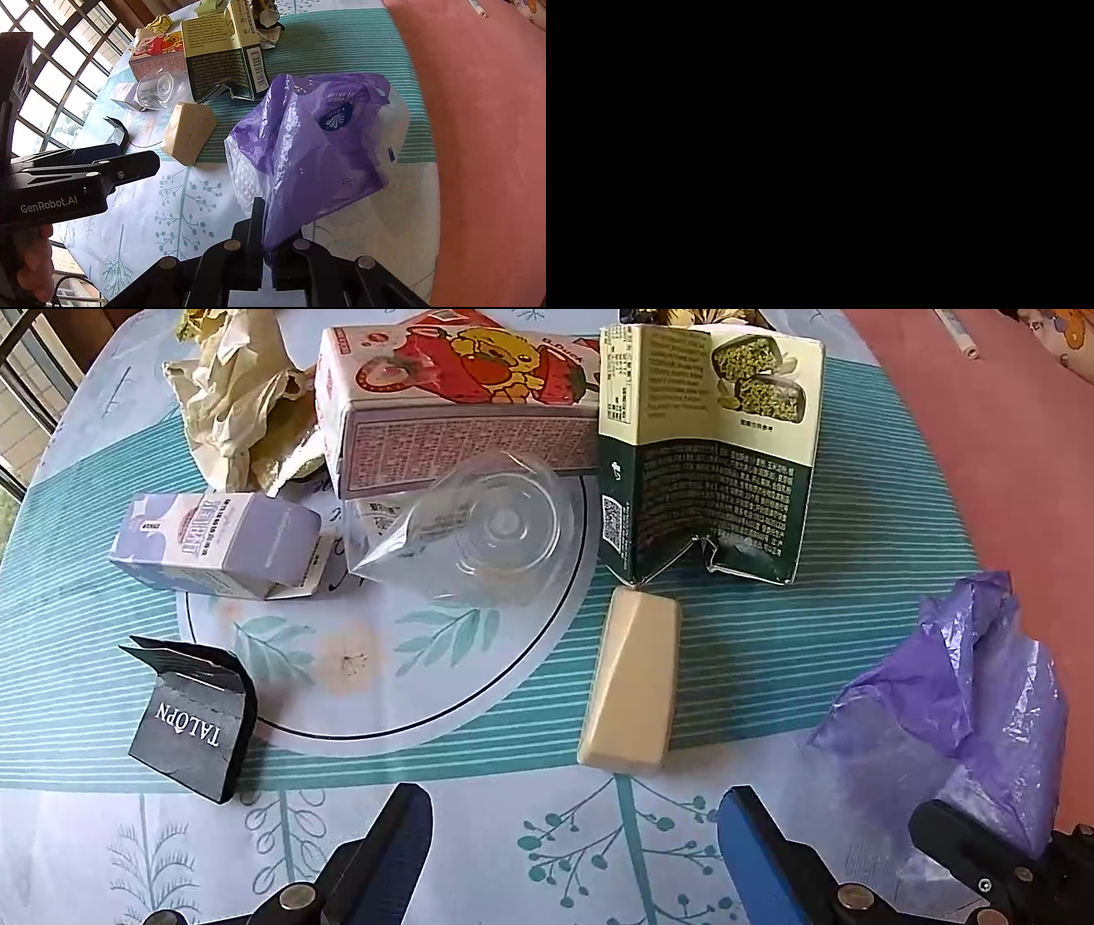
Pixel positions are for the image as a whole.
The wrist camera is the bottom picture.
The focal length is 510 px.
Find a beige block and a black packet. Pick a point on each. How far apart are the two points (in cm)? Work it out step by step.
Beige block: at (631, 682), depth ≈ 14.7 cm
Black packet: at (190, 722), depth ≈ 16.3 cm
Offset in the image plane ≈ 17.3 cm
Depth offset = 16.3 - 14.7 = 1.6 cm
Distance = √(offset in the image plane² + depth offset²) = √(17.3² + 1.6²) = 17.4 cm
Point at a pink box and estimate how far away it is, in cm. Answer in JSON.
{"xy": [460, 407], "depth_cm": 13.4}
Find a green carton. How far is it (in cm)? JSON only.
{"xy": [709, 457], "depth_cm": 16.8}
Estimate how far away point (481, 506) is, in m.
0.150
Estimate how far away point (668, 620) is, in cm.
14.6
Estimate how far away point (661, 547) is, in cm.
16.9
